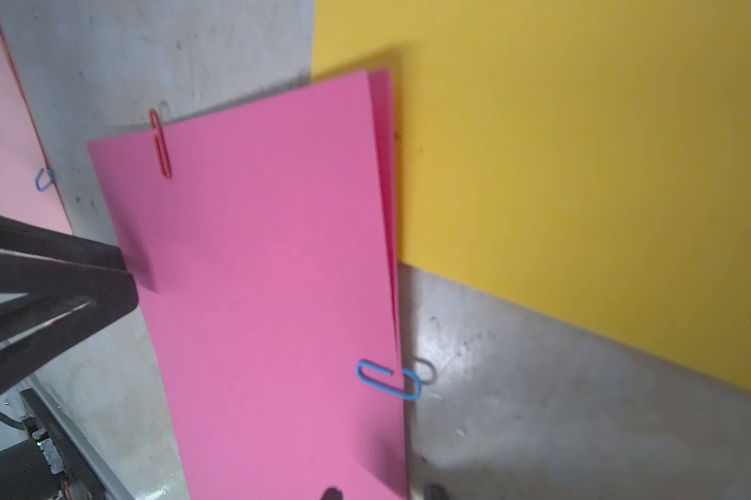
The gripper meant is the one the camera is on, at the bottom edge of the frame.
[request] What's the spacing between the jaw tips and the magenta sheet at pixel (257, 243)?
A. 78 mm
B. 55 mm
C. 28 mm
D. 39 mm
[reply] A
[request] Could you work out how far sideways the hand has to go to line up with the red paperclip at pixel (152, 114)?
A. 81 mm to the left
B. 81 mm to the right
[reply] A
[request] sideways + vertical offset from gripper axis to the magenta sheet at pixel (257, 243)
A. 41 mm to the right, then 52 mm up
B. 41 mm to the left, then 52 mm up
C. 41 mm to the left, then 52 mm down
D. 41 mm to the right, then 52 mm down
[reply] B
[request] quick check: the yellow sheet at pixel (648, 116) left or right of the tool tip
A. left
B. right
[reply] B
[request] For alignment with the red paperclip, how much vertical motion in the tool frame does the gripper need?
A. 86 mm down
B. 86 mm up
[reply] B
